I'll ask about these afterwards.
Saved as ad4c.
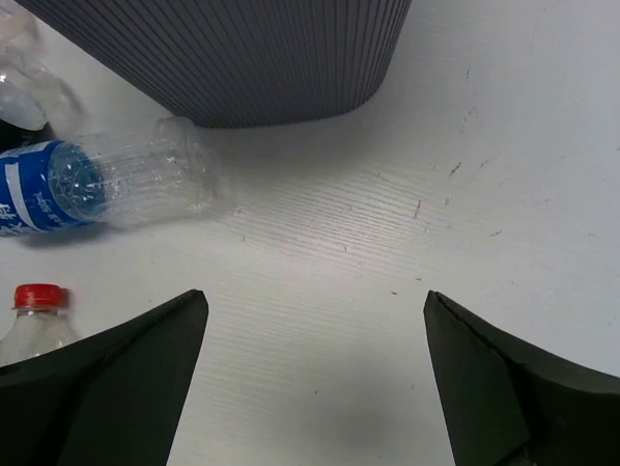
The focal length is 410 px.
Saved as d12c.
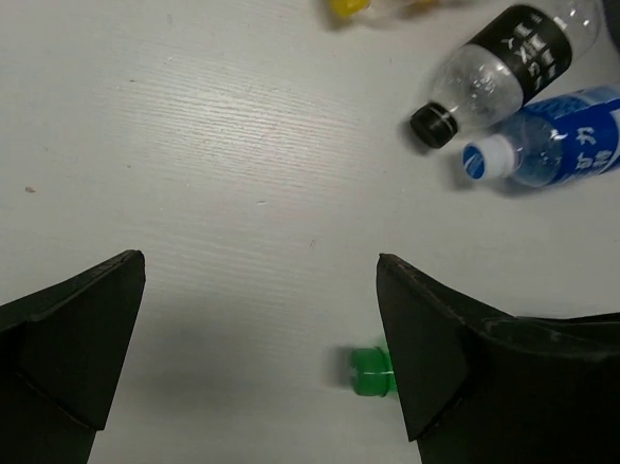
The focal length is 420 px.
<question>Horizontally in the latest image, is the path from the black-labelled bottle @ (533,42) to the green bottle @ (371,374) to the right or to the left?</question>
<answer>Left</answer>
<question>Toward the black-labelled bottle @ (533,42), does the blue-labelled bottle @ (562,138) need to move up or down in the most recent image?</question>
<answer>Up</answer>
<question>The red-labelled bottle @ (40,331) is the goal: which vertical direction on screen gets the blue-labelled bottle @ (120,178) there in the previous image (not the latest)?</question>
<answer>Down</answer>
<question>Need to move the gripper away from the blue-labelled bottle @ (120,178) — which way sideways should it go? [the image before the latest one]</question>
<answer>Right</answer>
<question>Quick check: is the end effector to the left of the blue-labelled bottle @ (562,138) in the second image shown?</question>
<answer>Yes</answer>
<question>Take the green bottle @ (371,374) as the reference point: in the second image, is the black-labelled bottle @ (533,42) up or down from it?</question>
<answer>Up</answer>
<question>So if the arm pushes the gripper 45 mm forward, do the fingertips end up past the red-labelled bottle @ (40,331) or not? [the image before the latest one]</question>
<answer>No</answer>
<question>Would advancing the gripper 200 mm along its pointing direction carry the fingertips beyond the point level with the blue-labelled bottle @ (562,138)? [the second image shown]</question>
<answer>Yes</answer>
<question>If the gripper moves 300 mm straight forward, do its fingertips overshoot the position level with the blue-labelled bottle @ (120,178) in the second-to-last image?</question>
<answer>Yes</answer>
